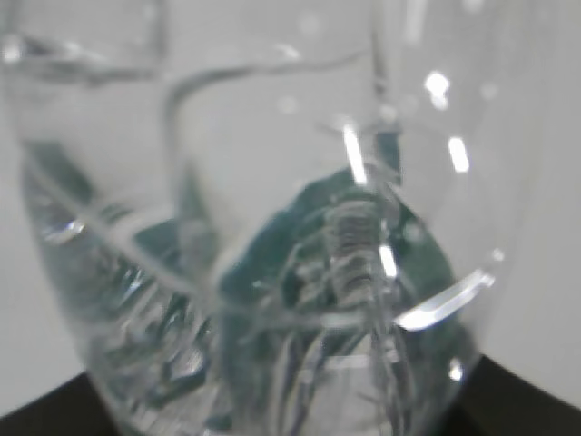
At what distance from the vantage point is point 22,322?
1.090ft

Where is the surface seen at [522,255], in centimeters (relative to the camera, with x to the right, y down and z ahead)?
(15.5, 3.7, 30.2)

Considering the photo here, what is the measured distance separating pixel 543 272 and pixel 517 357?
0.06 metres

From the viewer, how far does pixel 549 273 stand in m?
0.29

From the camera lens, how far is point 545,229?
29.6 cm

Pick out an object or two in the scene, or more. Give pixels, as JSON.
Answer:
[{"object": "bottle", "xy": [273, 273]}]

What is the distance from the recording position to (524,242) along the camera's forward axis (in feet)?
0.99

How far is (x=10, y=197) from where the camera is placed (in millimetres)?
314

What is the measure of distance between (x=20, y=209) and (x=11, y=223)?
0.038 ft

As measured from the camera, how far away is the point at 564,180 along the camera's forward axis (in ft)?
0.96

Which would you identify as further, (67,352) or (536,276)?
(67,352)

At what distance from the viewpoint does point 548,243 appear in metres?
0.29

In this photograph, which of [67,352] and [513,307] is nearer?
[513,307]

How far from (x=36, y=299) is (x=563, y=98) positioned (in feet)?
1.33

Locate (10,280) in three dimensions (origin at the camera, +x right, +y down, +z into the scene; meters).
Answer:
(-0.201, 0.056, 0.320)

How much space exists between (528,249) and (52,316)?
356 millimetres

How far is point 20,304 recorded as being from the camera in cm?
33.0
